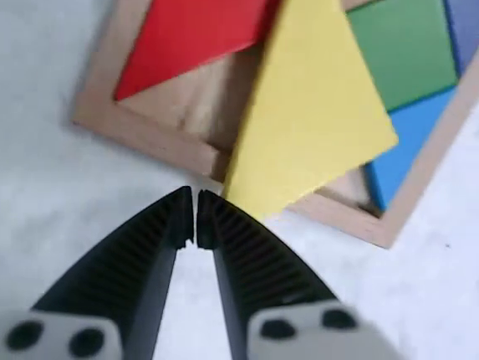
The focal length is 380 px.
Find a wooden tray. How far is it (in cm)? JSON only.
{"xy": [136, 130], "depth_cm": 15.2}
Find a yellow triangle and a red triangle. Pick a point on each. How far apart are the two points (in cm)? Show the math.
Yellow triangle: pixel (312, 101), depth ≈ 15.0 cm
Red triangle: pixel (196, 16), depth ≈ 14.6 cm
Offset in the image plane ≈ 5.6 cm
Depth offset = 15.0 − 14.6 = 0.4 cm
Distance = √(offset in the image plane² + depth offset²) = √(5.6² + 0.4²) = 5.6 cm
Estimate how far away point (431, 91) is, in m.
0.155
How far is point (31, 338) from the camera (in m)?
0.072
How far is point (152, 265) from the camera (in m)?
0.098
